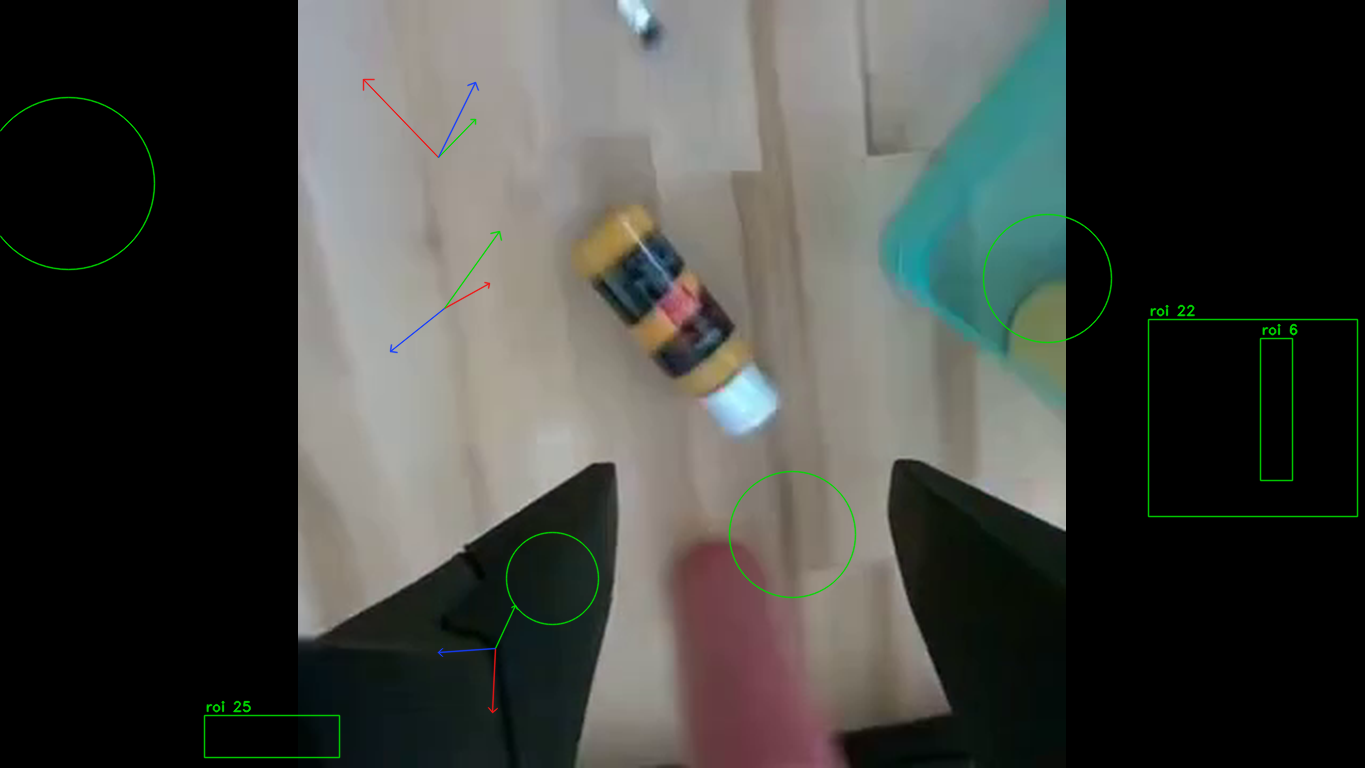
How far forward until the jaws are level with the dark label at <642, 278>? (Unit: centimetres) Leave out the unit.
15.5
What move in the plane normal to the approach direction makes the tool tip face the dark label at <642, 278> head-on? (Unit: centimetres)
left 3.3; up 0.1
